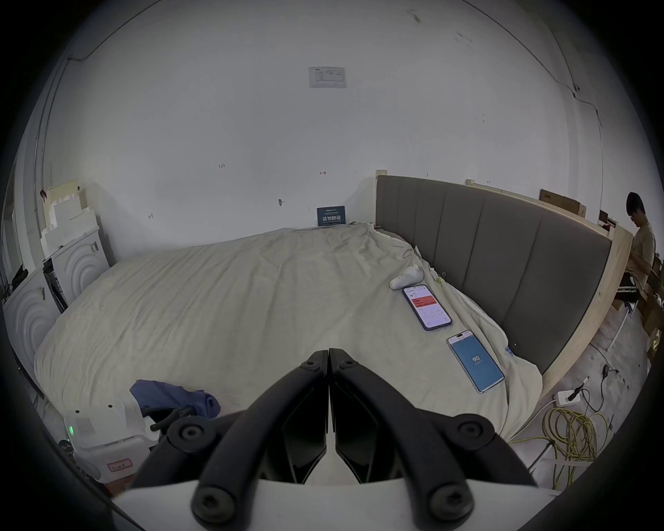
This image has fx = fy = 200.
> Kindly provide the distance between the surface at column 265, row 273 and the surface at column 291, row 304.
Approx. 0.22 m.
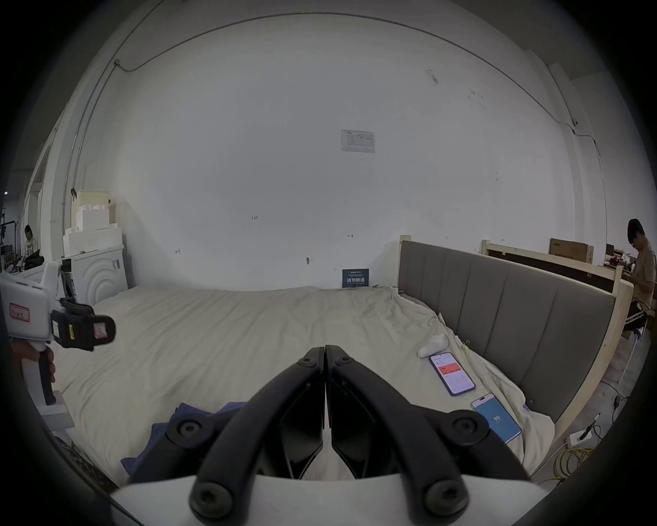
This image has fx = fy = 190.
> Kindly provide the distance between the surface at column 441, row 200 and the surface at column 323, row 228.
Approx. 0.89 m.
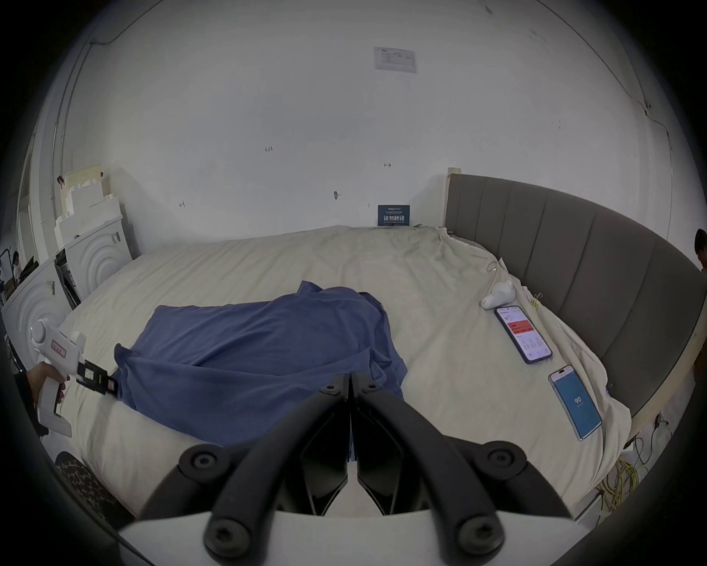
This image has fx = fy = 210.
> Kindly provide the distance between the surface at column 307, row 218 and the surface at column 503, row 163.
Approx. 1.24 m.
